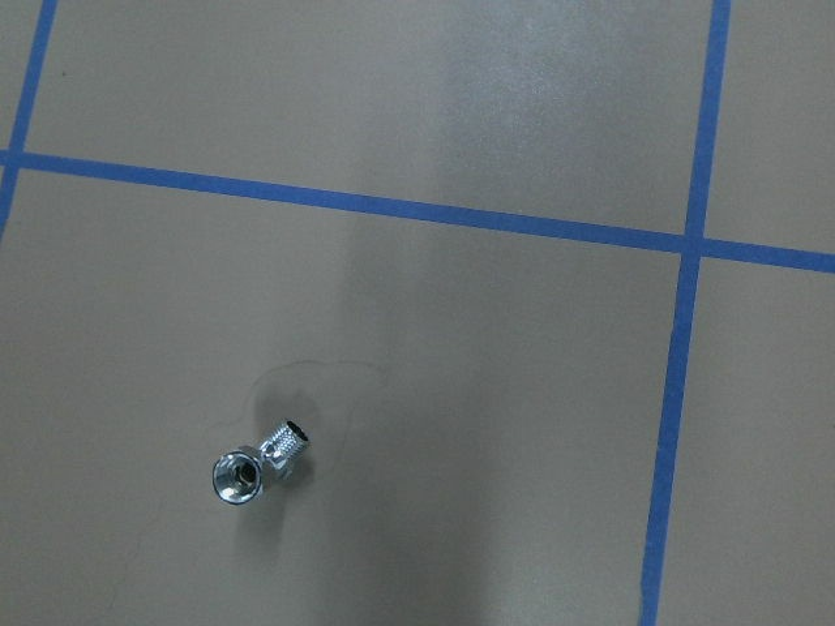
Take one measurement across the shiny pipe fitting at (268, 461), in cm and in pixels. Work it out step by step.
Actual span ≈ 4.9 cm
Opposite edges: (214, 489), (308, 441)
Apparent span = √((308 − 214)² + (489 − 441)²) = 106 px
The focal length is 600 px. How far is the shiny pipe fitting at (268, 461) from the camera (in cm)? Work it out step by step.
Distance from the camera = focal length × actual span ÷ apparent span = 600 × 4.9 ÷ 106 = 27.7 cm
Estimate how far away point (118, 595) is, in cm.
33.7
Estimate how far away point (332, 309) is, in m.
0.341
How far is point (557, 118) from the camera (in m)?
0.338
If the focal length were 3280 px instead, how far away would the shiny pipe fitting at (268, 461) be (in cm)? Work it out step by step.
Distance from the camera = focal length × actual span ÷ apparent span = 3280 × 4.9 ÷ 106 = 151.6 cm
